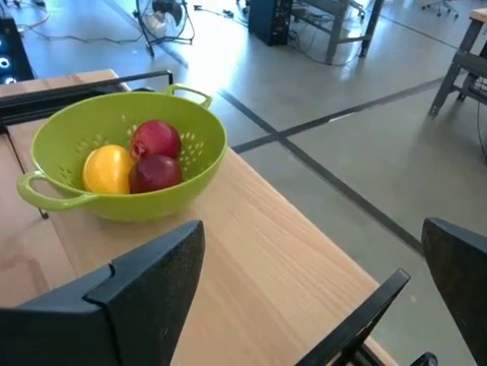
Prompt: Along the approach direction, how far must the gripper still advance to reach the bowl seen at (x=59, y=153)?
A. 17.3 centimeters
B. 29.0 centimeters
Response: A

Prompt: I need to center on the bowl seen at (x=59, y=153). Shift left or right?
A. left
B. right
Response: A

